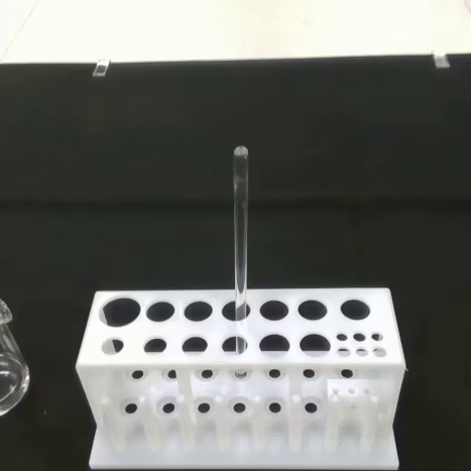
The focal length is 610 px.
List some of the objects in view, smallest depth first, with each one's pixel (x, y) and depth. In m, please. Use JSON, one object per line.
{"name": "glass stirring rod", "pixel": [240, 155], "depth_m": 0.336}
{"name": "white test tube rack", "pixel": [311, 378], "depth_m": 0.506}

